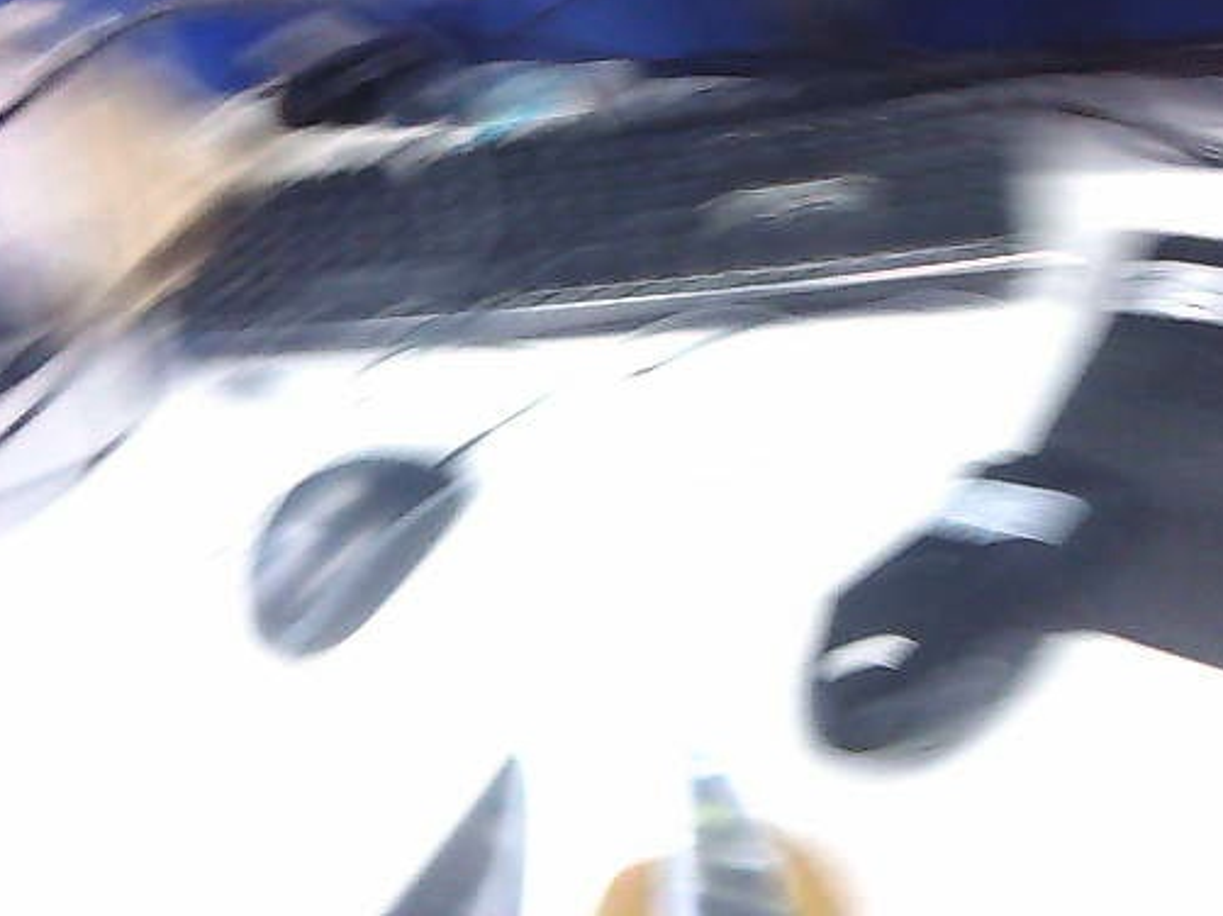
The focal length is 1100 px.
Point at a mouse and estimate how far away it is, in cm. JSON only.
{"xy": [359, 524], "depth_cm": 41.0}
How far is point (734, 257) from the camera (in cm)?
48.2
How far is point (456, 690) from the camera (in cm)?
37.6
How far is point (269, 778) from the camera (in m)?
0.366
